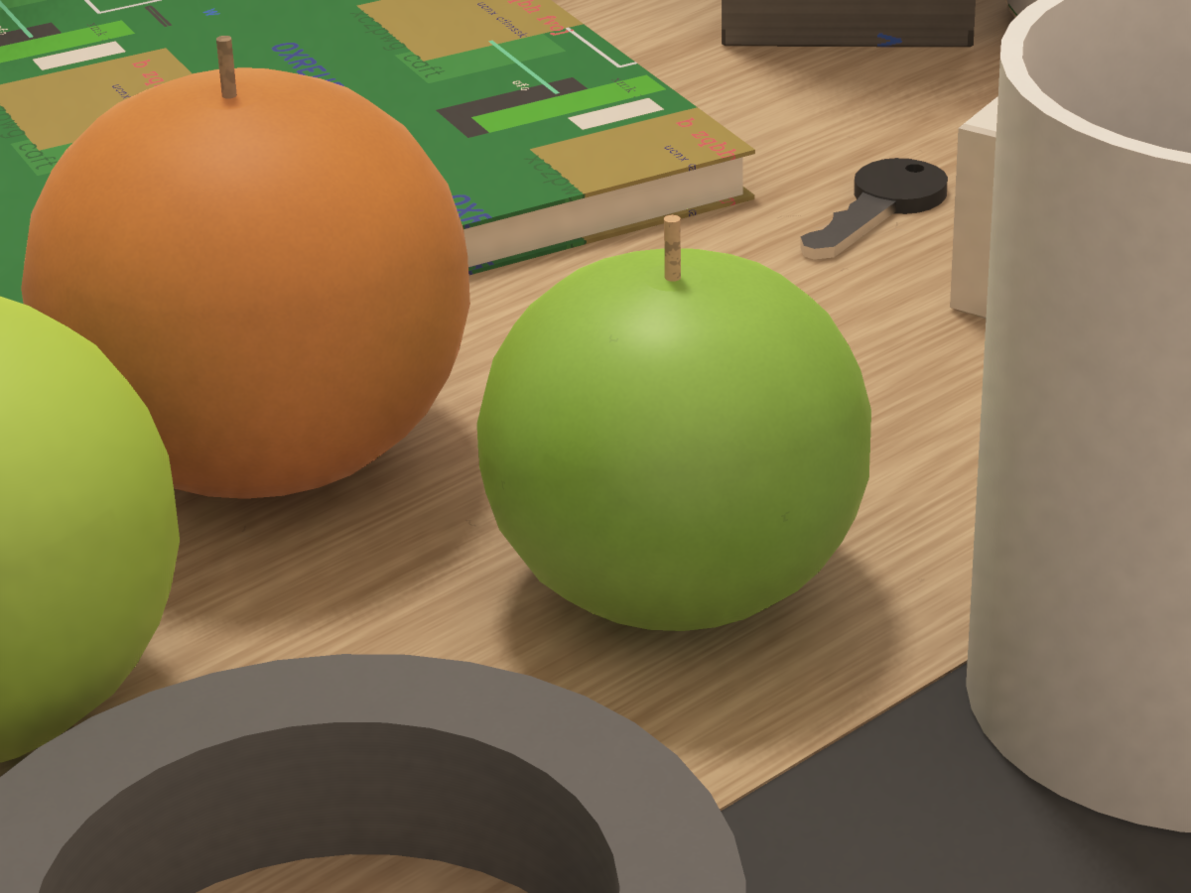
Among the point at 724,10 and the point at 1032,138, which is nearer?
the point at 1032,138

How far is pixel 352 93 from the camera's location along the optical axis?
485 mm

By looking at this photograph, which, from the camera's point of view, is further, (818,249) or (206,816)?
(818,249)

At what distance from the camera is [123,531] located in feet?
1.342

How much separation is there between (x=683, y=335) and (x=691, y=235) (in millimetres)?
151

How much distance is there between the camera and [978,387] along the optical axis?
1.716 feet

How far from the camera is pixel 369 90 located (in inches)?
24.16

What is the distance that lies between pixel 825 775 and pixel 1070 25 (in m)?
0.116

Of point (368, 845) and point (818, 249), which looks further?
point (818, 249)

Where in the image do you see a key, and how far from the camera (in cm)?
(878, 202), 58.1 cm

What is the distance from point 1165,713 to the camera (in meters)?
0.404

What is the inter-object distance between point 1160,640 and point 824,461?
0.202 ft

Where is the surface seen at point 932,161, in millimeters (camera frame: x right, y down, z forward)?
(71, -60, 604)

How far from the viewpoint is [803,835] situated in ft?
1.364

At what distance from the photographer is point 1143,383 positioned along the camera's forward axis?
379 millimetres

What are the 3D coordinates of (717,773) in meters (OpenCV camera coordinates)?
(0.018, 0.049, 0.428)

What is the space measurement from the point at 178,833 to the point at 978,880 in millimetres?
114

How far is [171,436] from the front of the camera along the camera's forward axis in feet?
1.524
